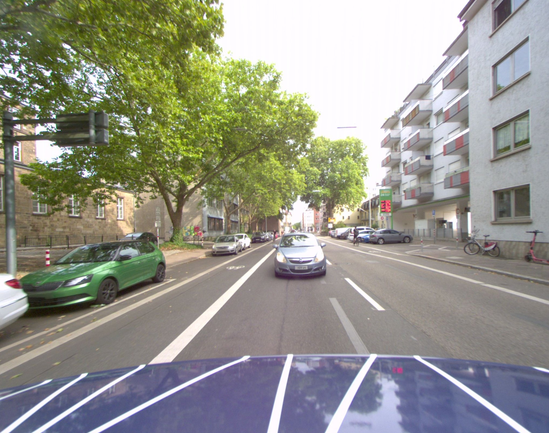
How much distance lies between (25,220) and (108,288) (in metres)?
25.1

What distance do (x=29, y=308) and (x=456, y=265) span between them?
13154 mm

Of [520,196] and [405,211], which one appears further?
[405,211]

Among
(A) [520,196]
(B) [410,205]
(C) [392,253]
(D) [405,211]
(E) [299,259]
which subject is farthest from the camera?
(D) [405,211]

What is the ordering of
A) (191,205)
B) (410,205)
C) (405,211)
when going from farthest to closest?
(191,205)
(405,211)
(410,205)

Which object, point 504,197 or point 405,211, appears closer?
point 504,197

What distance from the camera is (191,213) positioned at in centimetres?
3804

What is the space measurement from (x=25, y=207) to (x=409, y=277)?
30.8 metres

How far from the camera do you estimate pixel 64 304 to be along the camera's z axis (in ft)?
16.7

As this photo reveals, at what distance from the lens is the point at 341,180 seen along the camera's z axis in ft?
200

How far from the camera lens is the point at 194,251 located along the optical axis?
20.4 metres

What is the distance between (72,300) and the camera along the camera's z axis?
518 centimetres

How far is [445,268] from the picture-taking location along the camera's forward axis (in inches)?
373

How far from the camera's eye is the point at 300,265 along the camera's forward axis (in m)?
7.24

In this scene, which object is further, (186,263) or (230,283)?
(186,263)

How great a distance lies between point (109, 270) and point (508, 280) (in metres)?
11.5

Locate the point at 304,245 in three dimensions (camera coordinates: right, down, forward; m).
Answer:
(1.25, 1.18, 9.93)

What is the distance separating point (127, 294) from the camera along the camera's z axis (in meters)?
7.38

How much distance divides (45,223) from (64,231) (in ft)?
6.76

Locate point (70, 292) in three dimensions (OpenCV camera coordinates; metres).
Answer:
(-4.10, 1.57, 5.21)

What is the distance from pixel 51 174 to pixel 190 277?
523 inches

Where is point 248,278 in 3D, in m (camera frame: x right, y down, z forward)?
(-0.87, 2.20, 8.63)

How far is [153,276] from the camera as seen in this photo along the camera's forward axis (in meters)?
7.95
